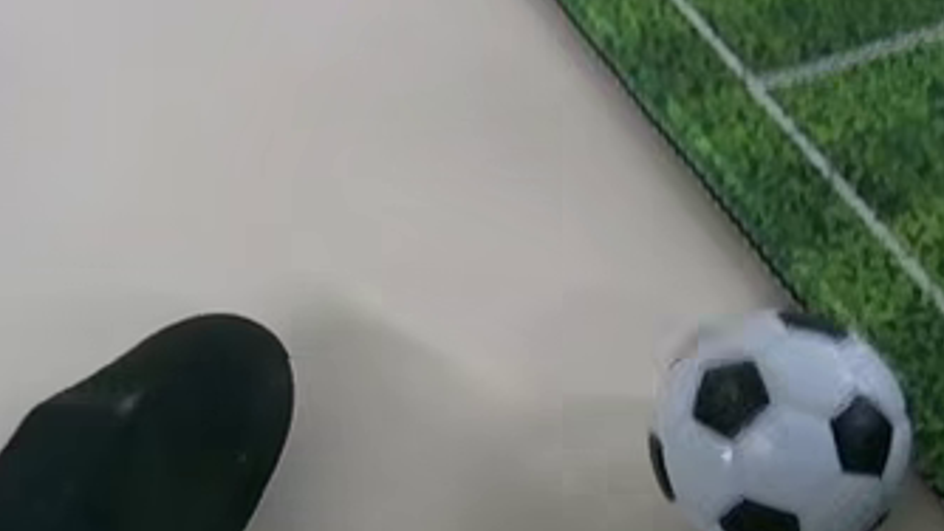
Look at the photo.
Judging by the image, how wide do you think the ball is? 0.9 inches
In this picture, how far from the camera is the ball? 3.6 inches
